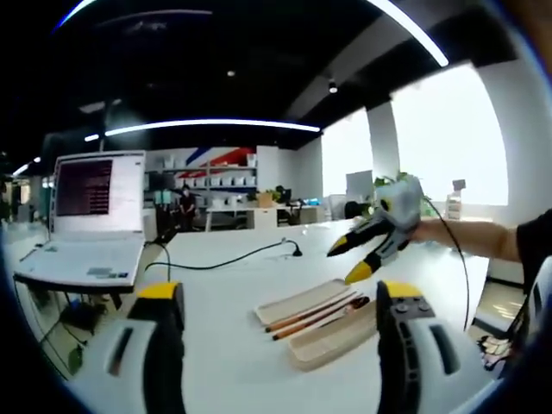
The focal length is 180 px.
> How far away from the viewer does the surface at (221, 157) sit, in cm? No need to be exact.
About 494 centimeters.
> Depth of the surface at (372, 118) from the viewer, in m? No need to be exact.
The surface at (372, 118) sits about 2.72 meters away.
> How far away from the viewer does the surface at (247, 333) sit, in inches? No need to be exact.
That's 9 inches.
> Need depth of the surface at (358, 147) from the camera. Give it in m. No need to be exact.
Somewhere near 3.27 meters.
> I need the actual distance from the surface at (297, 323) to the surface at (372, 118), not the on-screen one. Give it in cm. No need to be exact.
That's roughly 342 centimeters.
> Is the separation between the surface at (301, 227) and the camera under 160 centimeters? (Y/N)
Y.
